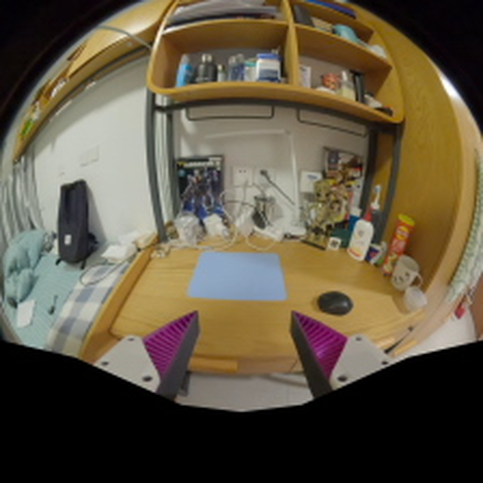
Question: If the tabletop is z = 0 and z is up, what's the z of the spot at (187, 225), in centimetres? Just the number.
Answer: 7.7

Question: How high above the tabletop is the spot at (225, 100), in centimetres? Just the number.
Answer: 51.4

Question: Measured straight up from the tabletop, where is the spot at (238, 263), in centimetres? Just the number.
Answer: 0.0

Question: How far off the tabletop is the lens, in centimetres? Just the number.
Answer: 37.0

